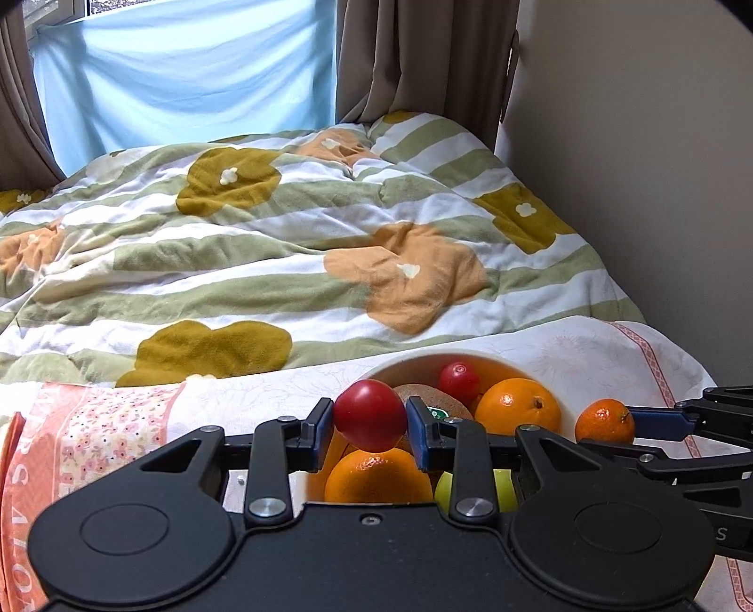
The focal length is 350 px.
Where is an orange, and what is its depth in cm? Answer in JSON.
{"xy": [376, 475], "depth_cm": 16.9}
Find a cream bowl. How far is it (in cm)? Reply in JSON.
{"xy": [423, 365], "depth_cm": 23.8}
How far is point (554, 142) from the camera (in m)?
0.893
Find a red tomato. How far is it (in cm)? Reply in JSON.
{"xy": [370, 421], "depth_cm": 13.8}
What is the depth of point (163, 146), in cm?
76.1
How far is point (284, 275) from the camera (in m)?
0.555
